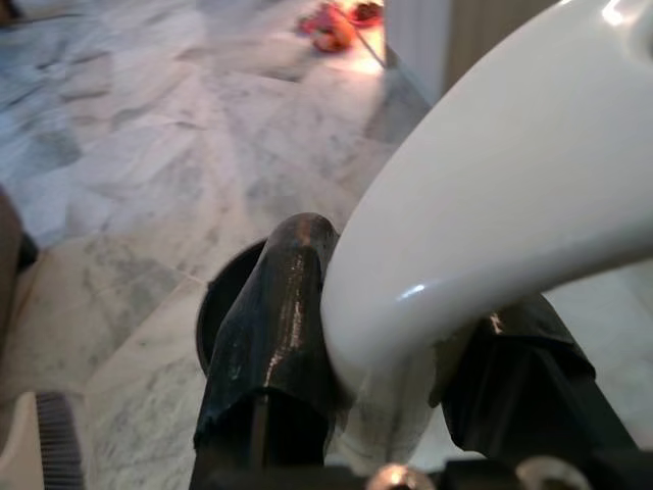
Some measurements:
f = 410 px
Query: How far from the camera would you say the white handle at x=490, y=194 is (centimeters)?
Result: 6.3
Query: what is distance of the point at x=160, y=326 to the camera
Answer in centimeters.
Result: 91.6
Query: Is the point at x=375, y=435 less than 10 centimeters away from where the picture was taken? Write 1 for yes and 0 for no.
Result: 1
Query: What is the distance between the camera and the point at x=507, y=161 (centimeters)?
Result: 6.2
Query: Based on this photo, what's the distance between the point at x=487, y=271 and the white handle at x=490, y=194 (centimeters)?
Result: 1.2
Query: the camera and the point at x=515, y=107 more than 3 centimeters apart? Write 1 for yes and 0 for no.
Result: 1
